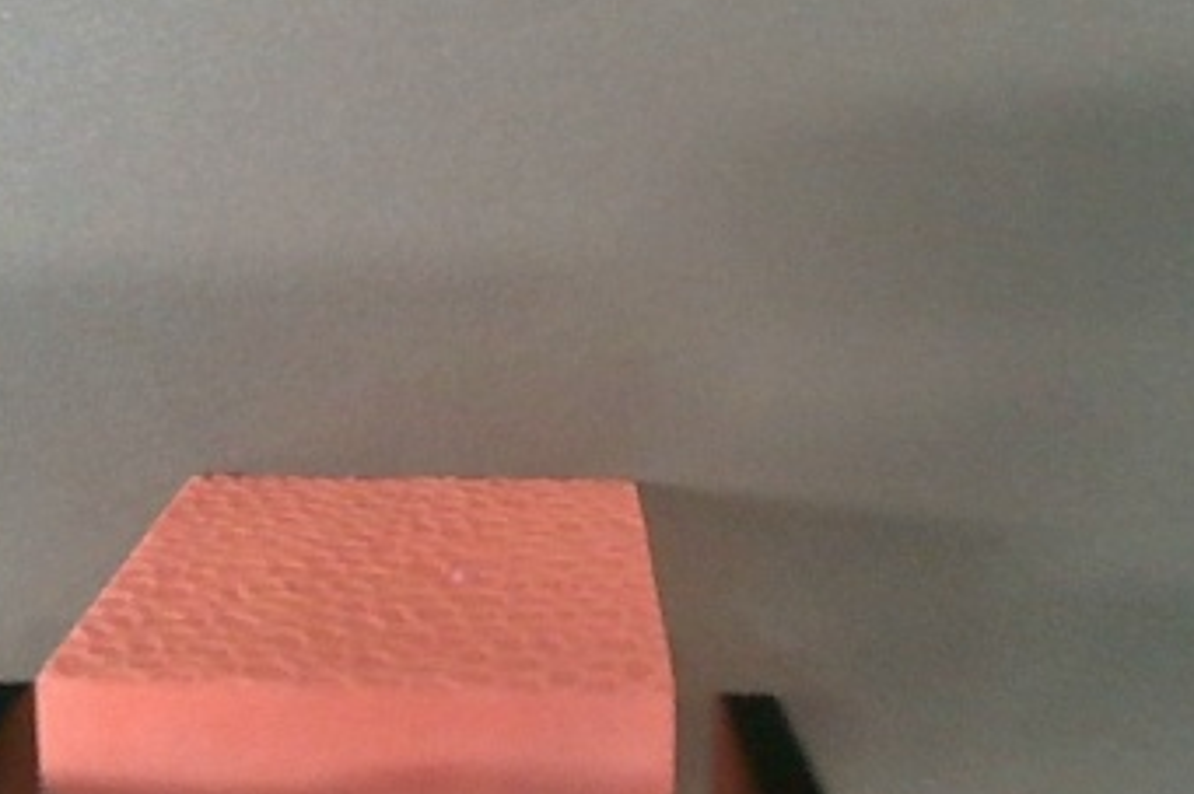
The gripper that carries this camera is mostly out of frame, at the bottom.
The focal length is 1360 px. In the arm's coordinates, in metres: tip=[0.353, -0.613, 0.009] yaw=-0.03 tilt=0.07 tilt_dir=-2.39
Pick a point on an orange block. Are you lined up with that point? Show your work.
Orange block: at (355, 722)
Where the gripper would land: (377, 779)
Gap right in the image ≈ 0.003 m
Gap up in the image ≈ 0.027 m
Image right, in the arm's axes = (cos(yaw), sin(yaw)) = (cos(-0.03), sin(-0.03)) = (1.000, -0.030)
Image up, in the arm's axes = (-sin(yaw), cos(yaw)) = (0.030, 1.000)
Move = gap right × image right + gap up × image up = 0.003 × (1.000, -0.030) + 0.027 × (0.030, 1.000) = (0.004, 0.027) m
Goal = tip + move = (0.353, -0.613) + (0.004, 0.027) = (0.357, -0.586) m
Length of the move = √(0.004² + 0.027²) = 0.027 m
Lined up (within 0.02 m)? 0.027 ≥ 0.02, so no
